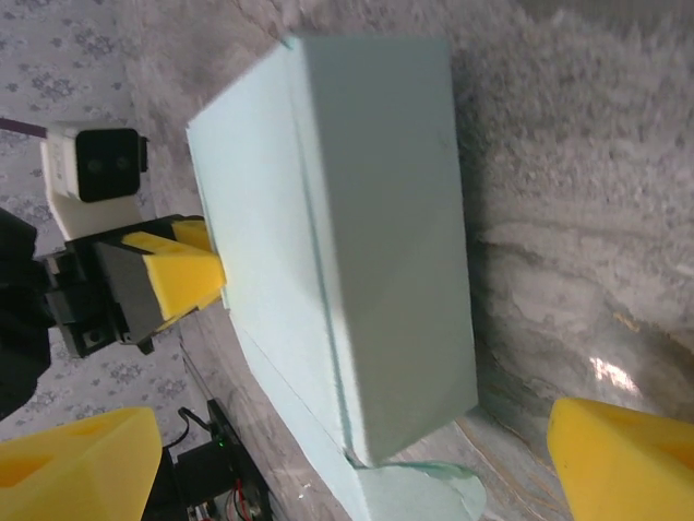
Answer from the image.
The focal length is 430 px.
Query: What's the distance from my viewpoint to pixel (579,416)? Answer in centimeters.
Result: 8.2 centimeters
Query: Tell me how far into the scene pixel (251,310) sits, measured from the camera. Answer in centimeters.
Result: 18.0 centimeters
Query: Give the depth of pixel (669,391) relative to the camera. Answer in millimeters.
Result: 89 millimeters
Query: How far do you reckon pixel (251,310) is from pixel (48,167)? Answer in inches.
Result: 6.3 inches
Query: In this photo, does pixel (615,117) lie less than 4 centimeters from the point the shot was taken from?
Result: No
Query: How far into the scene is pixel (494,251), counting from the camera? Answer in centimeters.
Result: 12.0 centimeters
